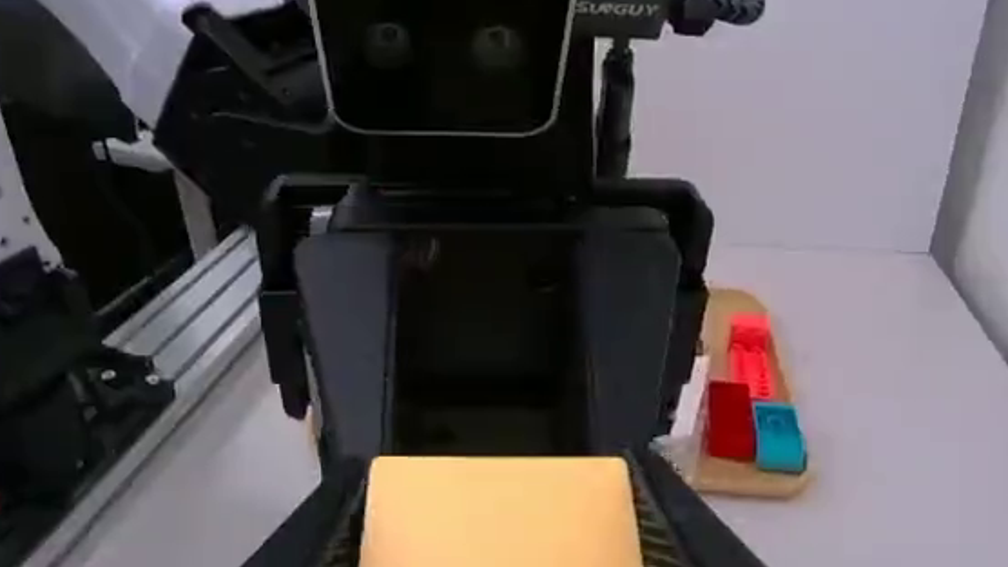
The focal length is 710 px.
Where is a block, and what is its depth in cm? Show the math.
Pixel: (499, 540)
Opposite edges: (359, 557), (640, 557)
Span in pixels = 640 − 359 = 281 px
True span ≈ 3.1 cm
Depth = focal length × true span ÷ span in pixels = 710 × 3.1 ÷ 281 = 7.8 cm
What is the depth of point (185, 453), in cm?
55.6
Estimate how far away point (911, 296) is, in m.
0.71
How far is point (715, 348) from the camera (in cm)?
64.4
